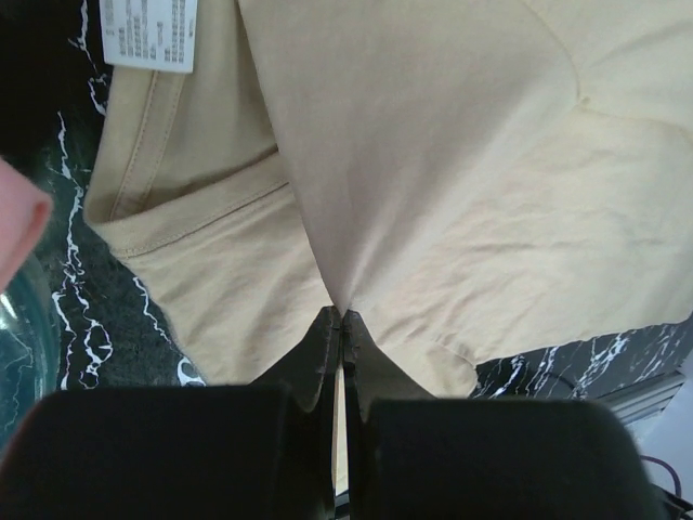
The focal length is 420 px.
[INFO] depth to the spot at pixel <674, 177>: 36.9 cm
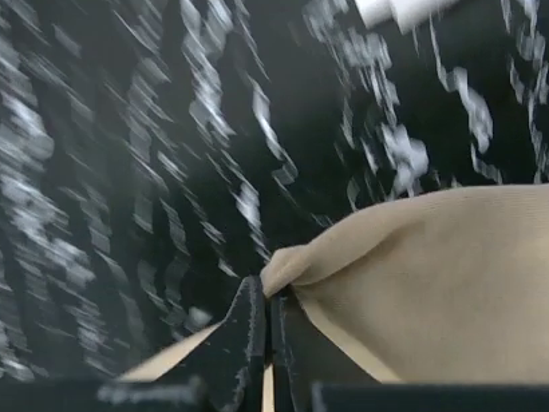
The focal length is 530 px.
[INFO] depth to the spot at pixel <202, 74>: 43.5 cm
